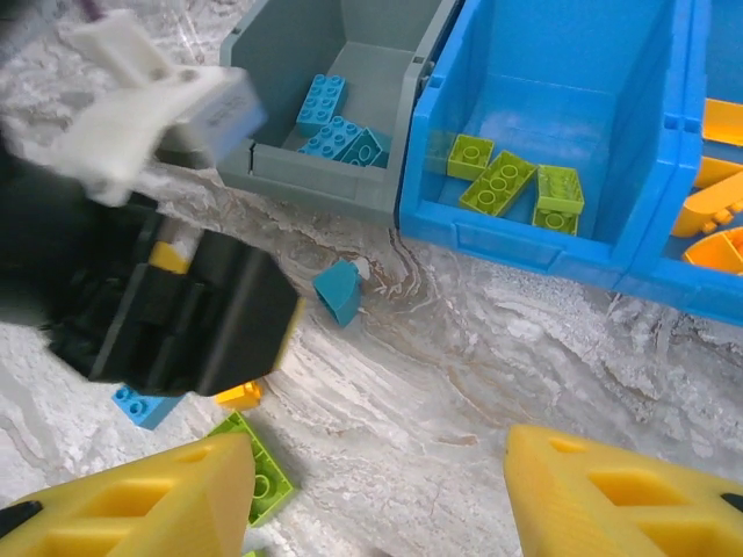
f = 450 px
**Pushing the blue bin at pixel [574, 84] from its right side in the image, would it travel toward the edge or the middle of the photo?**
the middle

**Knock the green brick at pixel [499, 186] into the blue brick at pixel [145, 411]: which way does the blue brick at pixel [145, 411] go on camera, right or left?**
left

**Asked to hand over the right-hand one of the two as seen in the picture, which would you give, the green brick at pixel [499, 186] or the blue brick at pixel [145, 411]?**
the green brick

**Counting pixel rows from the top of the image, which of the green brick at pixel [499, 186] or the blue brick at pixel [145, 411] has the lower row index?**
the green brick

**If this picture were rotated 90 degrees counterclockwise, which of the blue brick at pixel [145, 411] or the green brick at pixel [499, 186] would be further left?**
the green brick

